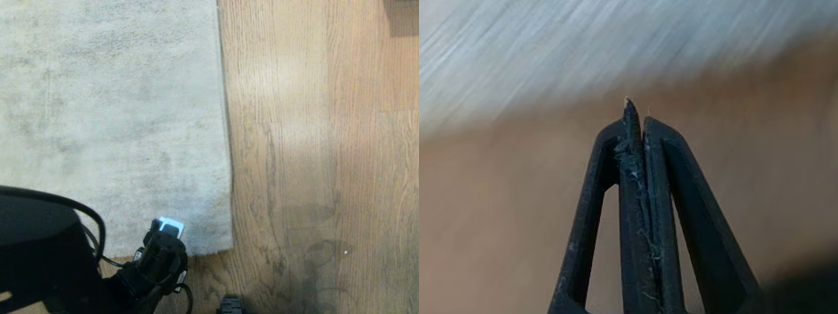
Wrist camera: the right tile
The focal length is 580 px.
Pick the nearer of the spot at [559, 119] and the spot at [584, 40]. Tell me briefly. It's the spot at [584, 40].
the depth at the spot at [560, 9]? Tell me briefly. Looks like 21 cm.
i need the depth for the spot at [797, 238]
Tell me briefly. Estimated at 39 cm.
Give me the depth of the spot at [439, 187]. Tell me briefly. It's roughly 29 cm from the lens.
